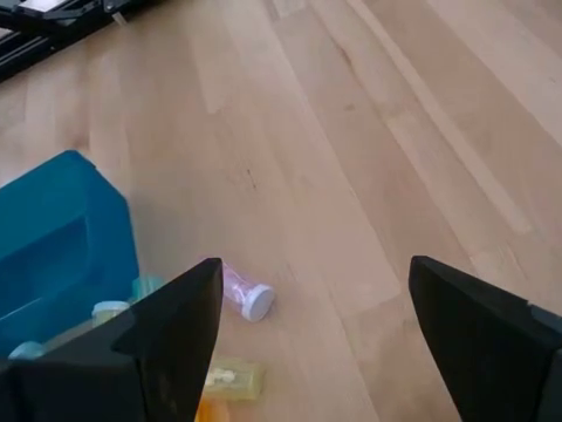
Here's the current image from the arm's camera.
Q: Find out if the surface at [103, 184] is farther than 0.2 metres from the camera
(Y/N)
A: Y.
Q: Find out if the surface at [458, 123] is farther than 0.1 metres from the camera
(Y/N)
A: Y.
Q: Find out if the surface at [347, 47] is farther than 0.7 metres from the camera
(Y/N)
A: N.
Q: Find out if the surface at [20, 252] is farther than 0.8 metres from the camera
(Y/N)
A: N.
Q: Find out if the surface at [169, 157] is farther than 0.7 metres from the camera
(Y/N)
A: N.
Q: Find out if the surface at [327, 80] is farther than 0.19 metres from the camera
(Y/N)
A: Y.
